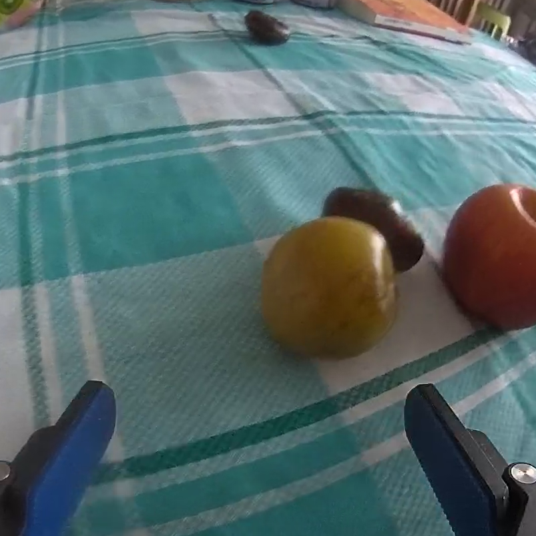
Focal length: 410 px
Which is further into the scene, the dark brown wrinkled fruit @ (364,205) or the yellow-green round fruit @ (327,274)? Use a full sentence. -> Ranking the dark brown wrinkled fruit @ (364,205) and the yellow-green round fruit @ (327,274) by depth, the farther comes out as the dark brown wrinkled fruit.
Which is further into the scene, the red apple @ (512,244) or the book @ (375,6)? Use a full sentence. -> Ranking the red apple @ (512,244) and the book @ (375,6) by depth, the farther comes out as the book.
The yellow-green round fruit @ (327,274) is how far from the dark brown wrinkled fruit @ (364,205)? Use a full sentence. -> Taking depth into account, the dark brown wrinkled fruit @ (364,205) and the yellow-green round fruit @ (327,274) are 4.4 cm apart.
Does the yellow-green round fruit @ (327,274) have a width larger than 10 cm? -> no
